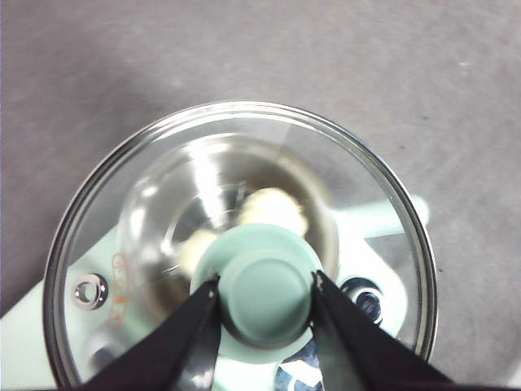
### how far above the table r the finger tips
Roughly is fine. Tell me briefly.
I'd estimate 273 millimetres.

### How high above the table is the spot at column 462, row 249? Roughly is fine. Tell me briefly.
It's 0 millimetres up.

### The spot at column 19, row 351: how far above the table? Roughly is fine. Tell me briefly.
It's 85 millimetres up.

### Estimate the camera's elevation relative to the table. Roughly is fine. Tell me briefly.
It's 399 millimetres up.

